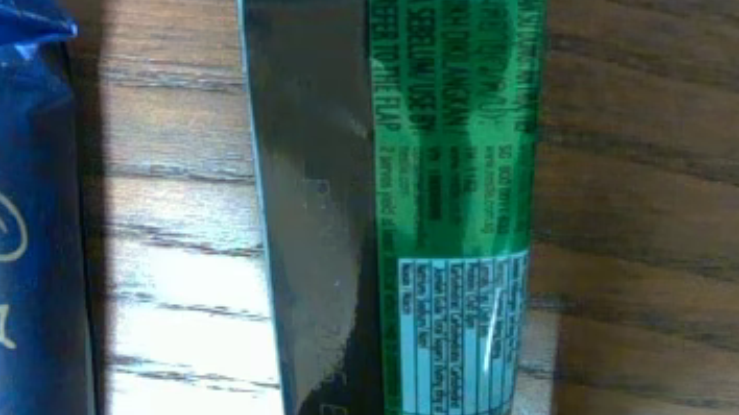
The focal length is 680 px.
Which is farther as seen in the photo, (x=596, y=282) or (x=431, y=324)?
(x=596, y=282)

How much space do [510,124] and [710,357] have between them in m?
0.052

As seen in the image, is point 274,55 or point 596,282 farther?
point 596,282

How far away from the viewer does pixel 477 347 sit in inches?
2.65

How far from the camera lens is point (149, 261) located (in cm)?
9.5

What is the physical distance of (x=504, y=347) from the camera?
6.8 centimetres

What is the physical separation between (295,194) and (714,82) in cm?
5.2

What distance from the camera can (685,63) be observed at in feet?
0.260

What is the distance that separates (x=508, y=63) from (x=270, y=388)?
6.1cm

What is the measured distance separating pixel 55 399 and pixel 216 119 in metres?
0.042

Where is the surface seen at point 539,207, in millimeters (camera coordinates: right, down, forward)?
(22, 0, 86)

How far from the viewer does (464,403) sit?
69 mm

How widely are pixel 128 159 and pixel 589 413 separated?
7.2 cm

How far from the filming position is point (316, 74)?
65 millimetres

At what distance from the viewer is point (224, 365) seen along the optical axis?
9.8 centimetres

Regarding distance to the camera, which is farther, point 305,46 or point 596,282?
point 596,282

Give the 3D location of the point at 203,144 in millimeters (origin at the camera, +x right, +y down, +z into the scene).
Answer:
(-21, -8, 90)

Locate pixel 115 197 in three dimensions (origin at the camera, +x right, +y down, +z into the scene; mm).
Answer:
(-33, -1, 93)

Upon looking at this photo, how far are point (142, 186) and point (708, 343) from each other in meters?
0.079

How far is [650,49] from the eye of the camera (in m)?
0.079

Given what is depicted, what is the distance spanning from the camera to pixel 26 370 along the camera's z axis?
0.086 metres
